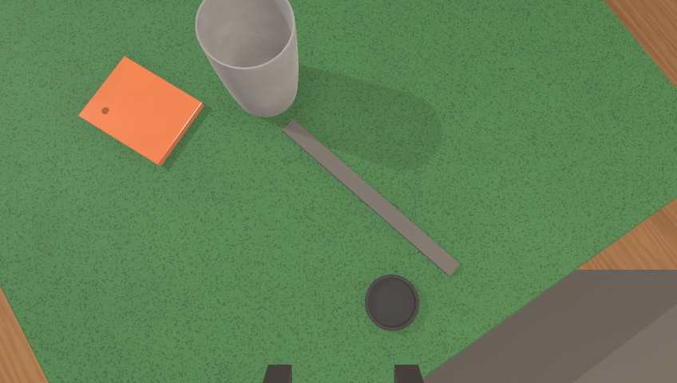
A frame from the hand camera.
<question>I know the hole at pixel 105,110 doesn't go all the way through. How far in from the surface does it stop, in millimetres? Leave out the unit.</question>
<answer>4</answer>
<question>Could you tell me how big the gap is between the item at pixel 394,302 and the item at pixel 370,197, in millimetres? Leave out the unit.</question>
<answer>30</answer>
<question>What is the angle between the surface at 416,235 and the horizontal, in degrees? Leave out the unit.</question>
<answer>0</answer>
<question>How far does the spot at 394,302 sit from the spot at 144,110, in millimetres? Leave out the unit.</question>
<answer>310</answer>
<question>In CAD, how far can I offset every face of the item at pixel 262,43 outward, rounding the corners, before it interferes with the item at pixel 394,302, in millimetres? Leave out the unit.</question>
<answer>190</answer>
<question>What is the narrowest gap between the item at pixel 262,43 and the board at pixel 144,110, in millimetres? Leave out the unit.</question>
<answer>32</answer>
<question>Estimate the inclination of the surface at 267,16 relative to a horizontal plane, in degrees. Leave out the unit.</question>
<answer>89</answer>
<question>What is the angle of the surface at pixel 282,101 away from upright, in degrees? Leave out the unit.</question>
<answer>4</answer>
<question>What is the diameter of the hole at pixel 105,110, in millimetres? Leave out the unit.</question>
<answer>7</answer>
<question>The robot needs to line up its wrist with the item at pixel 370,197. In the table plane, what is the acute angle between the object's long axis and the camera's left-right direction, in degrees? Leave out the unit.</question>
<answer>42</answer>
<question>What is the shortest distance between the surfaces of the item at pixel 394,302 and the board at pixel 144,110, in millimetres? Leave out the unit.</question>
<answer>236</answer>
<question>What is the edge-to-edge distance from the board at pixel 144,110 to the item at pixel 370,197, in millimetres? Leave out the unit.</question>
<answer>85</answer>
